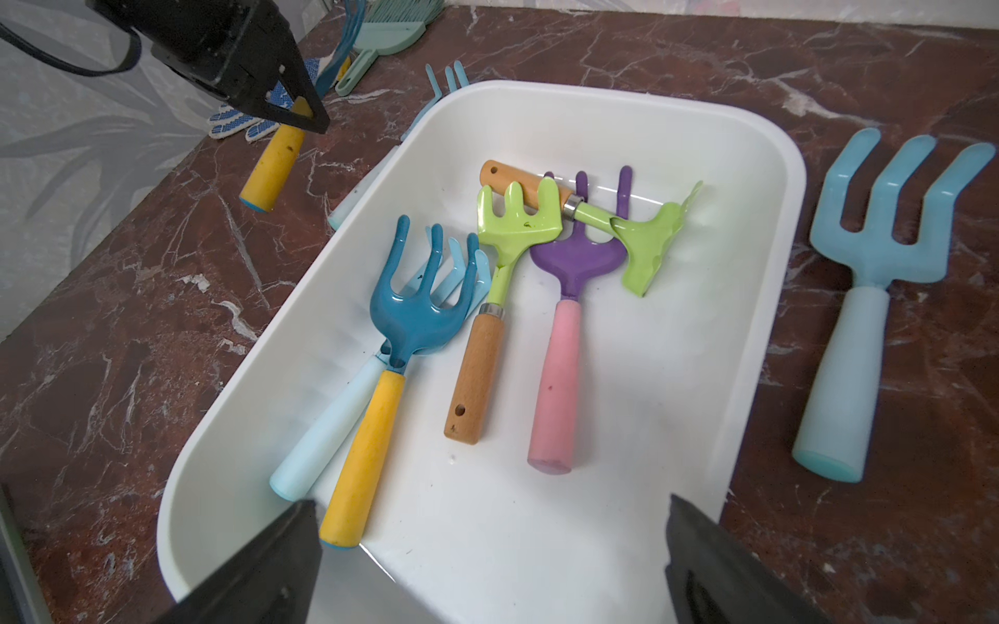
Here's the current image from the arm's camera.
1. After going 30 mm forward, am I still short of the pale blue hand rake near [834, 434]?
Yep
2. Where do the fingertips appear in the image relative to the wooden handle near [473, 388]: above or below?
Below
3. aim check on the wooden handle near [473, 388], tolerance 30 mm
Nope
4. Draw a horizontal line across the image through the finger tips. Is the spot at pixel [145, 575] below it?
Yep
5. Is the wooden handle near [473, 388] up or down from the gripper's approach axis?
down
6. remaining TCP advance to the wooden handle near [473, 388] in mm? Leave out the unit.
118
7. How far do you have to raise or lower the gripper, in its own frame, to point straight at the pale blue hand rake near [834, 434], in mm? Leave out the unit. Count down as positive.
38
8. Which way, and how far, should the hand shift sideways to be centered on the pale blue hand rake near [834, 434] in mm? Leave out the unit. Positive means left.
-169
